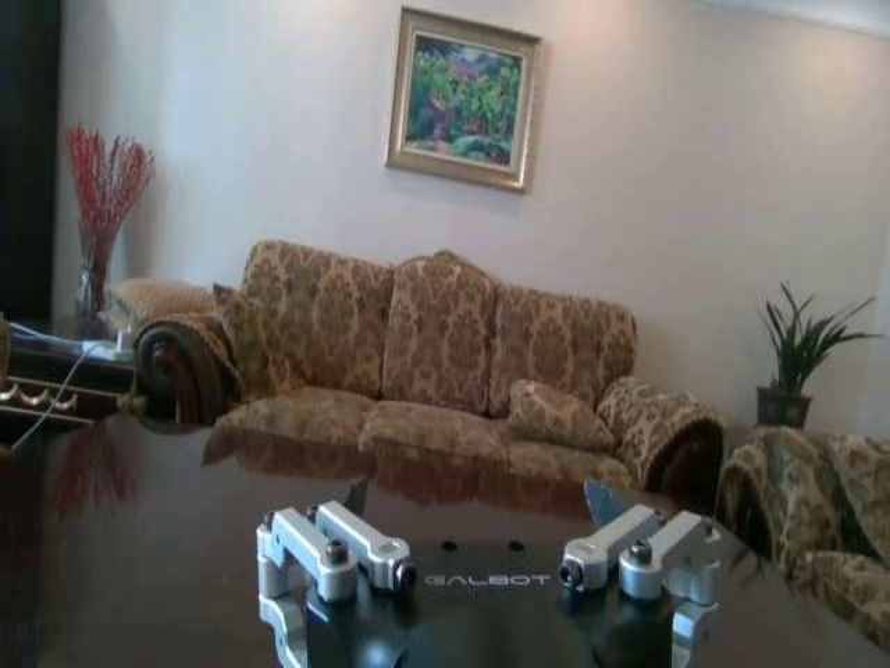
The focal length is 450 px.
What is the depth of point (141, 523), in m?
0.790
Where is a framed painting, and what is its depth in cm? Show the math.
Position in the image: (465, 75)
Edges: (395, 93), (533, 107)
Apparent size = sqrt((533 - 395)^2 + (107 - 93)^2) = 139 px
True size ≈ 78.8 cm
Distance = focal length * true size / apparent size = 450 * 78.8 / 139 = 255.1 cm
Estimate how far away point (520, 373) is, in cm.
230.5
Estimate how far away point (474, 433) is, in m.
1.827
